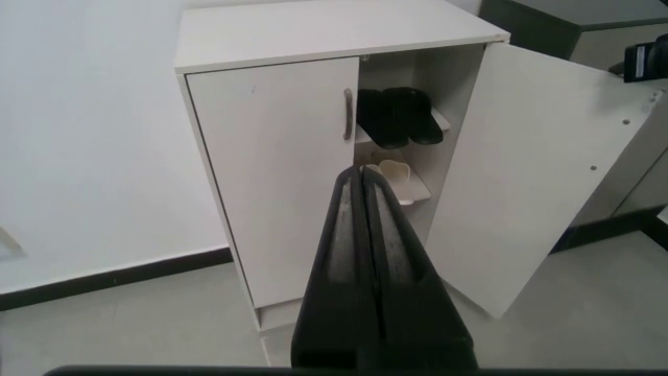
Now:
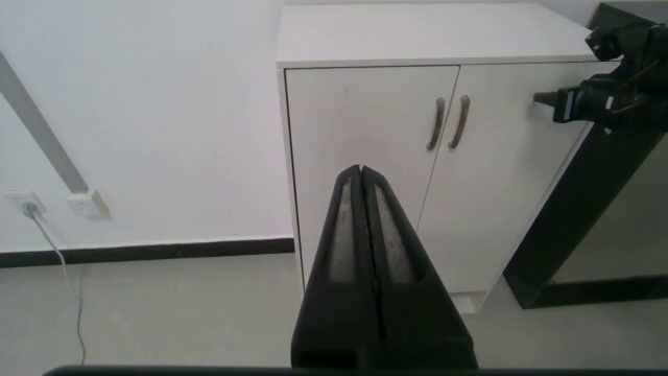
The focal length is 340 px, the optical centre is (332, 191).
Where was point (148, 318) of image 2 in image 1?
[87, 356]
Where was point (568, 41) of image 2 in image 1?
[457, 26]
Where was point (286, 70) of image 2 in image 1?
[187, 75]
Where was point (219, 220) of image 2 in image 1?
[154, 239]
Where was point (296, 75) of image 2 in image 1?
[199, 80]
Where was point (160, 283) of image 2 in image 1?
[96, 316]
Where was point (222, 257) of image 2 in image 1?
[164, 277]
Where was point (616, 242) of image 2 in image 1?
hidden
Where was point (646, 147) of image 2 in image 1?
hidden
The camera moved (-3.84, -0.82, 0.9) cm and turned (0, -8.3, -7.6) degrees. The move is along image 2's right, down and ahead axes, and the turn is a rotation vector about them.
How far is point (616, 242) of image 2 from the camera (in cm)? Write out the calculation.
Same point in image 1: hidden, so can't triangulate
Depth by eye ≈ 77.7 cm
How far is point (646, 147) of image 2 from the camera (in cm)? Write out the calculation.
Same point in image 1: hidden, so can't triangulate
Depth by eye ≈ 58.6 cm
